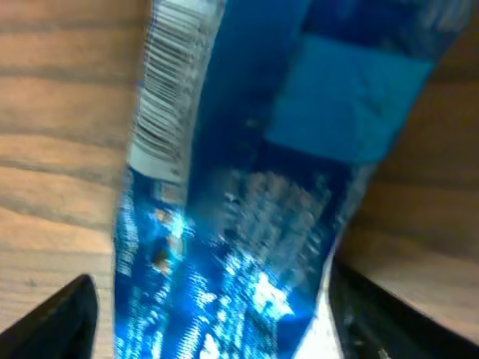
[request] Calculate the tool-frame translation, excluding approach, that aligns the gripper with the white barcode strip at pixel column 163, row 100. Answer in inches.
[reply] The gripper should go 0.4 in left and 2.2 in up.
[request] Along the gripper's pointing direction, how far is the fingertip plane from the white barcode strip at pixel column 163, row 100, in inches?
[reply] About 0.2 in, forward only.
